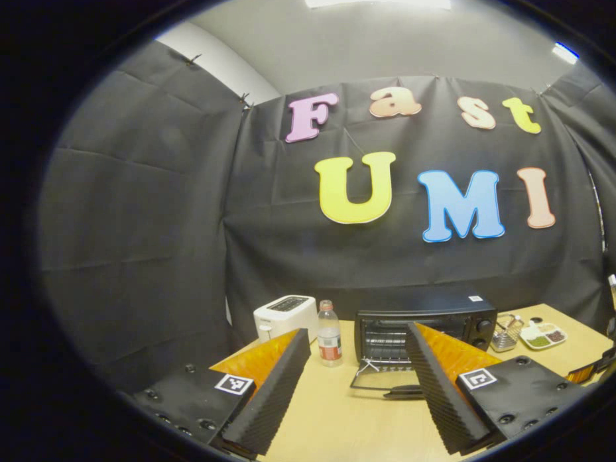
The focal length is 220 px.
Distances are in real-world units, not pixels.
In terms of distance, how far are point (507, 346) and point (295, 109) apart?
5.167 ft

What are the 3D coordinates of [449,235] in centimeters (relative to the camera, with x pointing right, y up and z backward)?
(54.2, -1.9, -68.9)

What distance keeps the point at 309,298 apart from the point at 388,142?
0.815 m

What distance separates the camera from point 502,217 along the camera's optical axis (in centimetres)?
59.0

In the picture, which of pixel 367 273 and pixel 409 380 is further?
pixel 367 273

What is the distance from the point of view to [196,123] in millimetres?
929

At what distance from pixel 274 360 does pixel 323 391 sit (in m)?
0.456

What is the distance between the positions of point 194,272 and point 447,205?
1105mm

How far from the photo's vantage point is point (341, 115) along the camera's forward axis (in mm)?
954

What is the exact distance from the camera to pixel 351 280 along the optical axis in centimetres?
82.8

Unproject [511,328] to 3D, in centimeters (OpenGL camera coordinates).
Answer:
(54.0, -31.6, -31.5)

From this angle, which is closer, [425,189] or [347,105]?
[425,189]

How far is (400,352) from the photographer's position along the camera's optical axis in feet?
1.507

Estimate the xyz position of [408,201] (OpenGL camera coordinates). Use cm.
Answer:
(39.3, 13.5, -76.7)

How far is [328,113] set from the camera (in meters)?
0.989

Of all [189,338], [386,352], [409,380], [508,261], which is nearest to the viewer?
[409,380]

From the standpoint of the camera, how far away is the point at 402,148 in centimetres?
79.7

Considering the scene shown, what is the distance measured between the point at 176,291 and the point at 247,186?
0.677m

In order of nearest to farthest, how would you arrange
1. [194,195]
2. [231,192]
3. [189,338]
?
[189,338] < [194,195] < [231,192]

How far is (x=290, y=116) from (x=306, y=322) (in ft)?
3.941

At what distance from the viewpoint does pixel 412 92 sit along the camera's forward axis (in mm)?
786

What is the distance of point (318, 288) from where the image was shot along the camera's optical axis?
879 mm

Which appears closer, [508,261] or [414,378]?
[414,378]
